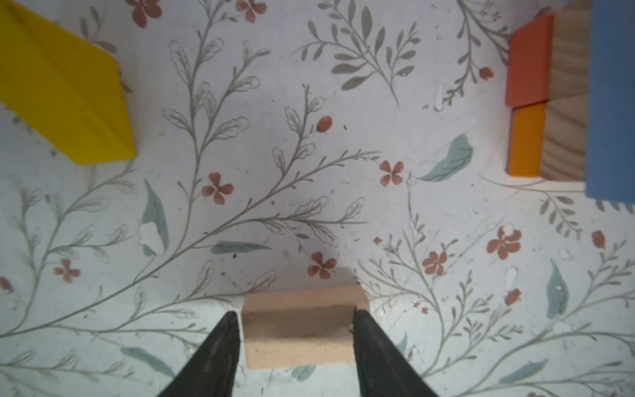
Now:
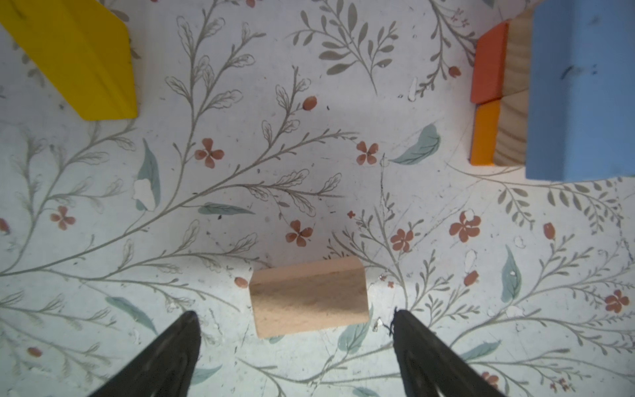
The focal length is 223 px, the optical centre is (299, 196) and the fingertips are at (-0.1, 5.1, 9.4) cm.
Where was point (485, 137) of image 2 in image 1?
[526, 145]
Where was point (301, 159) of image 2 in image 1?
[319, 186]
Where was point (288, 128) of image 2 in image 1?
[302, 153]
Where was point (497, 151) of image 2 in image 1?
[543, 162]
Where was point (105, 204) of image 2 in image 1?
[110, 253]
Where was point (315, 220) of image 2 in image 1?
[338, 250]
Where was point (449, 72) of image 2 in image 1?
[480, 74]
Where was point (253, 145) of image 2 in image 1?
[265, 175]
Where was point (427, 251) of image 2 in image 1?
[463, 273]
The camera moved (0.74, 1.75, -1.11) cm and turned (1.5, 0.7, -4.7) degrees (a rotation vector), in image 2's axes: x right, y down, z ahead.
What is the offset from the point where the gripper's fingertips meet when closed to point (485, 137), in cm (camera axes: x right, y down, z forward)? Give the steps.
Match in image 1: (526, 145)
Lens distortion: small
With the camera's turn undone = (526, 145) rotated by (-1.5, -0.7, 4.7) degrees = (523, 170)
Disparity in x = 523 − 485 = 38 px
Pixels from centre = 523 − 299 = 224 px
Depth = (focal length × move right − pixels from centre × move ahead) ÷ disparity = (223 × 0.74 − 224 × (-1.11)) ÷ 38 = (165.02 − (-248.64)) ÷ 38 = 413.66 ÷ 38 = 10.9 cm
Right of the camera ≈ 9.2 cm
Down from the camera ≈ -2.7 cm
From the fingertips = (right, down, depth) − fingertips = (9.2, -2.7, 10.9) − (-0.1, 5.1, 9.4) = (9.3, -7.8, 1.5) cm
Would closing now pinch that exact spot? no
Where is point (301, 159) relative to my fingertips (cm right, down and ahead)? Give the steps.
Match in image 1: (319, 186)
Lens distortion: small
With the camera's turn undone = (319, 186) rotated by (-1.5, -0.7, 4.7) degrees = (317, 193)
Disparity in y = 193 − 159 = 34 px
Pixels from centre = 193 − 196 = -3 px
Depth = (focal length × move down − pixels from centre × move ahead) ÷ disparity = (223 × 1.75 − (-3) × (-1.11)) ÷ 34 = (390.25 − 3.33) ÷ 34 = 386.92 ÷ 34 = 11.4 cm
Right of the camera = (x − centre x) × depth ÷ focal length = (301 − 299) × 11.4 ÷ 223 = 0.1 cm
Down from the camera = (y − centre y) × depth ÷ focal length = (159 − 196) × 11.4 ÷ 223 = -1.9 cm
From the fingertips = (right, down, depth) − fingertips = (0.1, -1.9, 11.4) − (-0.1, 5.1, 9.4) = (0.2, -7.0, 2.0) cm
Would closing now pinch that exact spot? no
